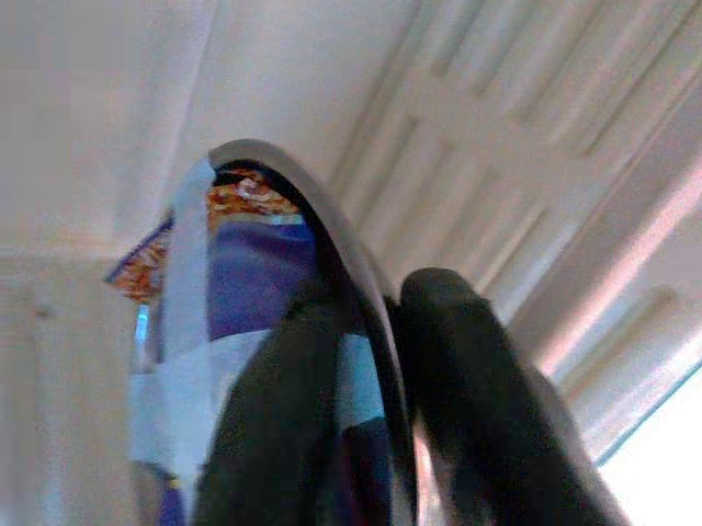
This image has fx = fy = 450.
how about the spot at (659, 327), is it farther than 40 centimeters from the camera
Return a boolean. false
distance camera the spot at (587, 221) Maybe 20.7 centimeters.
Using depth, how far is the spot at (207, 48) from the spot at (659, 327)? That's roughly 25.8 centimeters.
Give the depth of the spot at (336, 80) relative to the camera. That's 29.3 centimeters.
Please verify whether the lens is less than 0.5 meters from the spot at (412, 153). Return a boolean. true
